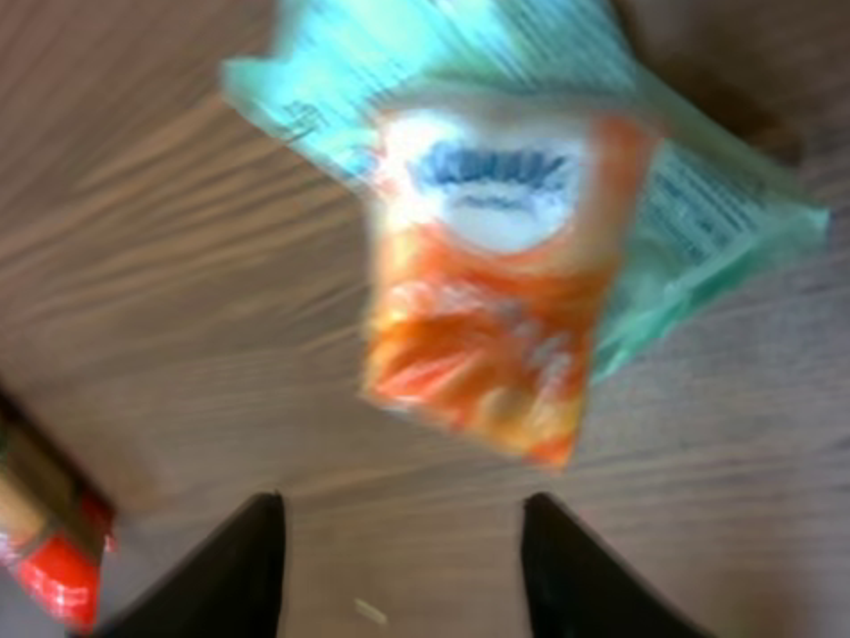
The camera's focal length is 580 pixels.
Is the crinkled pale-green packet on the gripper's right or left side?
right

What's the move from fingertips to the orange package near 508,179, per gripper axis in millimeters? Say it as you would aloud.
right nineteen millimetres, up fifty millimetres and forward thirty-four millimetres

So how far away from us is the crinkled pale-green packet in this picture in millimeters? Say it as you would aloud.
one hundred fifteen millimetres

